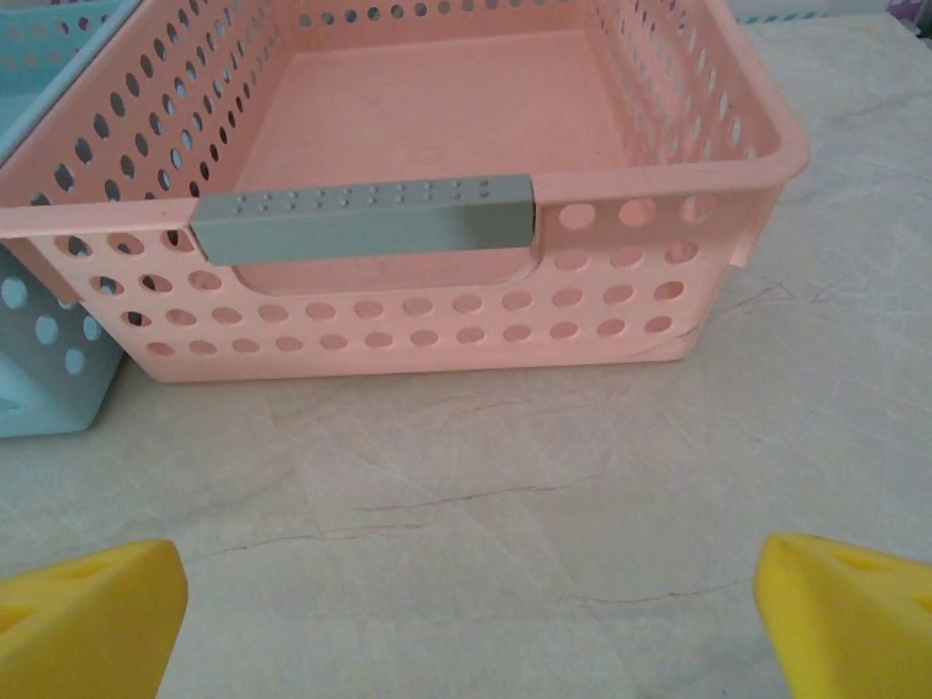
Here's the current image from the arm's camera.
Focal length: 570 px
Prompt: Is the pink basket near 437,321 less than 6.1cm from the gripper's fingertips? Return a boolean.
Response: False

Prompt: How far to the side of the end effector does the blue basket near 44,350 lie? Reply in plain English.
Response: The side-to-side move that centers the gripper on the blue basket near 44,350 is 12.8cm to the left.

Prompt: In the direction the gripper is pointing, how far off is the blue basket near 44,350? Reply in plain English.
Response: The remaining forward travel before the fingers are even with the blue basket near 44,350 is 8.6cm.

